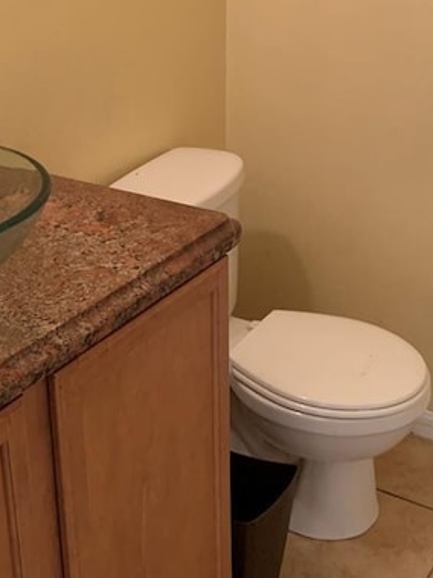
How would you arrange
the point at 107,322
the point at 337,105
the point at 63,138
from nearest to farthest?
1. the point at 107,322
2. the point at 63,138
3. the point at 337,105

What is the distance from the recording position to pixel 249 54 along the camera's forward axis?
2.45 metres

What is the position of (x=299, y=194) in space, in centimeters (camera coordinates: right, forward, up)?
(21, 253, 24)

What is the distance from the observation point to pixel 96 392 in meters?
1.35

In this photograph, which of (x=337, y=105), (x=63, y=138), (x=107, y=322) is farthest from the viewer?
(x=337, y=105)

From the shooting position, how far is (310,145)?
8.07 ft

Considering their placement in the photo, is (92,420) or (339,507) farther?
(339,507)

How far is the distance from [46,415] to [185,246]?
338mm

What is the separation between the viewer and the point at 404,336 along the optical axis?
252 cm

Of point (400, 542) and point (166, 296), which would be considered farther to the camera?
point (400, 542)

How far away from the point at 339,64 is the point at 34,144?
782 millimetres

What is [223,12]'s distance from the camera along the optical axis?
242cm

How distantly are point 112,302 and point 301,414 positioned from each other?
75 cm

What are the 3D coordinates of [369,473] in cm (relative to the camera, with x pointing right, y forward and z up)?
(33, 224, -39)

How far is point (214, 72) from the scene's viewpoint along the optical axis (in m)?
2.45

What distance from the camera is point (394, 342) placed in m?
2.15

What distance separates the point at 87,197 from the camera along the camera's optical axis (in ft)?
5.46

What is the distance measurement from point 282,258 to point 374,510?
0.67 metres

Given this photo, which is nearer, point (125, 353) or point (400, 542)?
point (125, 353)

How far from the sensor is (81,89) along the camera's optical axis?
202cm

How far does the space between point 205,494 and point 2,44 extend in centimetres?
87

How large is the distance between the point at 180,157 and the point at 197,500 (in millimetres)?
845

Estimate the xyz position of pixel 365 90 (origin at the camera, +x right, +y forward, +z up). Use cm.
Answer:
(34, 232, 46)
